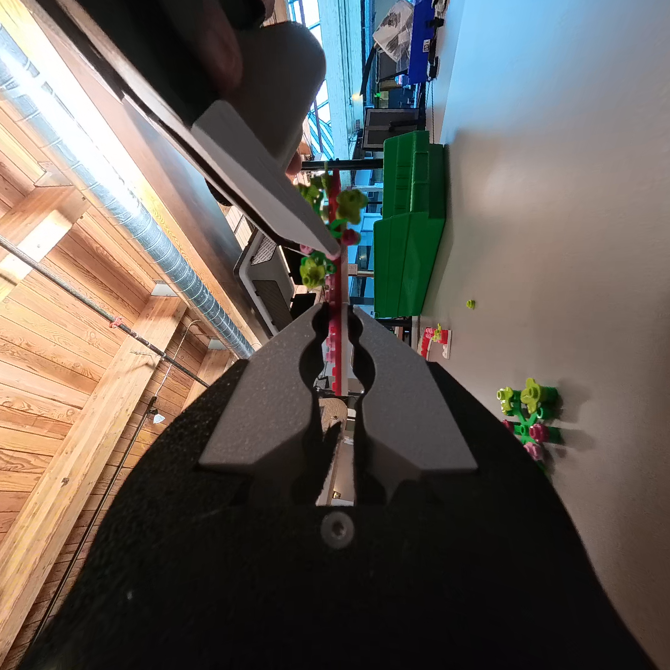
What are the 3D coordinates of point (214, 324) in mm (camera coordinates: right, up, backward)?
(-1310, 119, -3053)

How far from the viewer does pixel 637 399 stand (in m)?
0.079

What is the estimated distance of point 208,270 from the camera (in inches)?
123.20

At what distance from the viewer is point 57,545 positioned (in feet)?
6.680

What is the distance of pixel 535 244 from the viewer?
0.143m

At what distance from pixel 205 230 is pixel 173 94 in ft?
9.793

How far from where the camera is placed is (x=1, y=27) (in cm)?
123.3

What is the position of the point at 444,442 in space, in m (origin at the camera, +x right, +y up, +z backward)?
(0.027, -0.027, -0.069)

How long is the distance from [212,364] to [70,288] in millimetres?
2326

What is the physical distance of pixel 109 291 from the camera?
2.640 meters

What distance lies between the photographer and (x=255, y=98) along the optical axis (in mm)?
99

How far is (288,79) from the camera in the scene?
0.101 metres

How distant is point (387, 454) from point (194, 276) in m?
2.853

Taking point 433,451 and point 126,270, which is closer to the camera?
point 433,451

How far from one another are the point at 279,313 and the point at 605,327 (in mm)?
692

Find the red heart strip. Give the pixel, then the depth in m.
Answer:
(335,337), 0.142 m

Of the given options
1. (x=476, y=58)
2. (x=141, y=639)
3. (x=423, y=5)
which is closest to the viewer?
(x=141, y=639)
